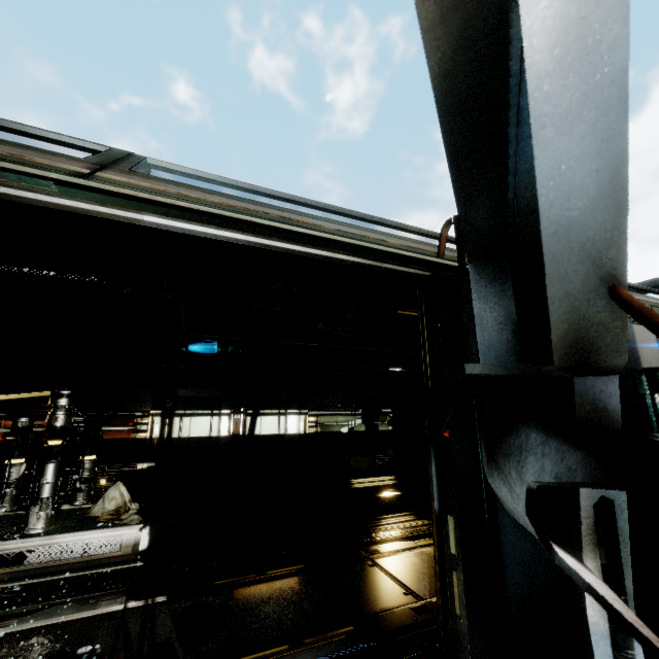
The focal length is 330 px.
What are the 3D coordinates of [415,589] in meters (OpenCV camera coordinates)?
(1.21, 3.66, 4.64)

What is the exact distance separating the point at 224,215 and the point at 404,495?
866 centimetres

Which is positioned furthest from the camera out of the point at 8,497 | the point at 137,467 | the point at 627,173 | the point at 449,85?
the point at 137,467

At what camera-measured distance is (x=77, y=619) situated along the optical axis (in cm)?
401

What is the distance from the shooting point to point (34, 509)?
576 centimetres

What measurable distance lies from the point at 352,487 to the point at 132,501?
5.00 m

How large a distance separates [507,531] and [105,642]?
4.68 meters

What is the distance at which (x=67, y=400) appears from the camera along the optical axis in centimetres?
625

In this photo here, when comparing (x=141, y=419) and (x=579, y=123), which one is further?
(x=141, y=419)

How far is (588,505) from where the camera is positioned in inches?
32.1

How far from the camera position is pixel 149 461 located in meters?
7.84

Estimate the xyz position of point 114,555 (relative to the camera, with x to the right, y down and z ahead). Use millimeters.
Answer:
(-3617, 3807, 5551)

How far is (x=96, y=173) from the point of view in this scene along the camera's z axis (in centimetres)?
142

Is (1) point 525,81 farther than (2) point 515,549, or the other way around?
(2) point 515,549

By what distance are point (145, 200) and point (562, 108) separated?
1218 mm

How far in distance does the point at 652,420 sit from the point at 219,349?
8202 millimetres

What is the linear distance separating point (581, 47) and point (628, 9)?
0.22 ft

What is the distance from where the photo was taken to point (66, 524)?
239 inches

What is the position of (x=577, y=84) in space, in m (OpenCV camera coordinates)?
(0.41, -0.40, 0.55)

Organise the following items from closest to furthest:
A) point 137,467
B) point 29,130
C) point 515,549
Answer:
point 515,549, point 29,130, point 137,467

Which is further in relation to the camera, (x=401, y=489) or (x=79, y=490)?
(x=401, y=489)

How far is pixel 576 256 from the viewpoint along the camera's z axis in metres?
0.64

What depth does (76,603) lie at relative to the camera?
14.0 feet
